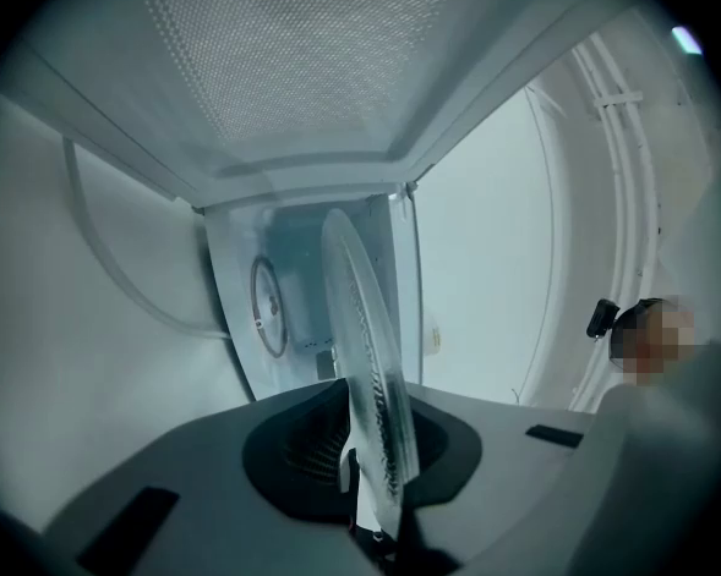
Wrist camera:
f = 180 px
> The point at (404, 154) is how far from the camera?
Roughly 0.139 meters.
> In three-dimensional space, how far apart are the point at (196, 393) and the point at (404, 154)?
Roughly 0.289 meters.
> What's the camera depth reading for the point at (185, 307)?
Roughly 0.139 meters.
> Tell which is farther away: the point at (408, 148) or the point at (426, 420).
The point at (408, 148).
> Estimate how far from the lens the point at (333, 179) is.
Roughly 0.167 meters.
